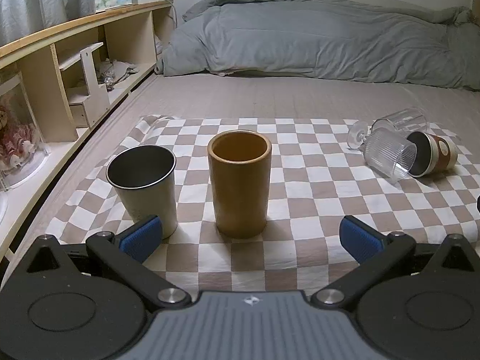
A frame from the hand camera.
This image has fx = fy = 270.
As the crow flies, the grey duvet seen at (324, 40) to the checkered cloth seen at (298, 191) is ninety-one centimetres.
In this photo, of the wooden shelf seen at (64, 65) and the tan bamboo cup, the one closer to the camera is the tan bamboo cup.
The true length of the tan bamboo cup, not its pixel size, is fourteen centimetres.
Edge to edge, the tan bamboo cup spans seven centimetres.
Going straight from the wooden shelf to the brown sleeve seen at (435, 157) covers eighty-one centimetres.
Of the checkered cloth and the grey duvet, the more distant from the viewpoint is the grey duvet.
